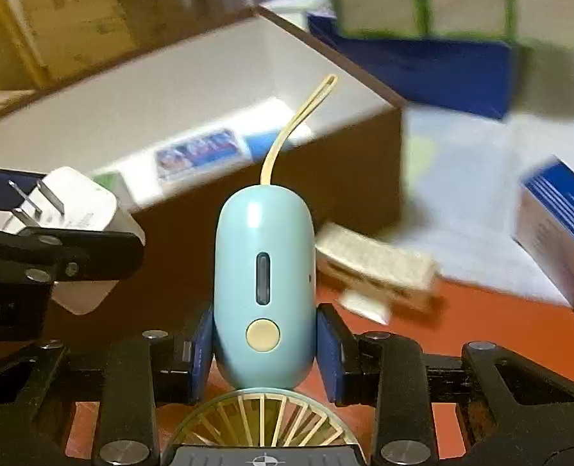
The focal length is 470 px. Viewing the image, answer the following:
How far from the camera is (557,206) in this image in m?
0.279

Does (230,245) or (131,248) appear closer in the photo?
(230,245)

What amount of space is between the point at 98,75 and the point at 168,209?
24.0 centimetres

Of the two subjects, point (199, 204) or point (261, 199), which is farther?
point (199, 204)

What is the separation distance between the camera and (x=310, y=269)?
140mm

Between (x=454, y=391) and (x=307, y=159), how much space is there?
0.719 ft

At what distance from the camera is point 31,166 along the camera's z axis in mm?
450

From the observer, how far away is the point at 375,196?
343mm

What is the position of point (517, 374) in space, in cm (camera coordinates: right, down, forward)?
(4.3, 2.7, 8.0)

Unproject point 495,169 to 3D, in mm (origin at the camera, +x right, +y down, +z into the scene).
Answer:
(188, -55, 401)

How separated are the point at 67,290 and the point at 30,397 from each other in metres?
0.095

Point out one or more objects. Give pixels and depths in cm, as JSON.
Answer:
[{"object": "pale blue handheld fan", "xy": [263, 275], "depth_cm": 13.2}]

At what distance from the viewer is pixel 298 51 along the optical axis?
0.420 meters

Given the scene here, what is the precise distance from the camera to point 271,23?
44.1 cm

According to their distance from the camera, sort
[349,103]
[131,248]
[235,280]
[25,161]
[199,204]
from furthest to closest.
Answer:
[25,161], [349,103], [199,204], [131,248], [235,280]

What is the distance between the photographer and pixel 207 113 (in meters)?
0.510

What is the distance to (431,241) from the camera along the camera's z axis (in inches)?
14.28

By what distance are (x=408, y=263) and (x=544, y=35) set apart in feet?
0.856
